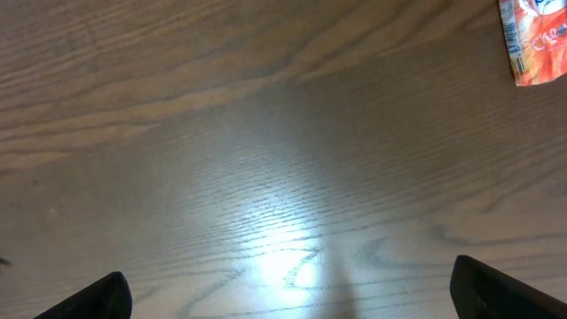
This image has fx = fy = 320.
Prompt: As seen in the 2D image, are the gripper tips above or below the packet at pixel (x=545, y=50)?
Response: below

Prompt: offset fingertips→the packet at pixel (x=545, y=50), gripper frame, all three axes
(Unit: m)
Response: 0.207 m right, 0.057 m up, 0.196 m forward

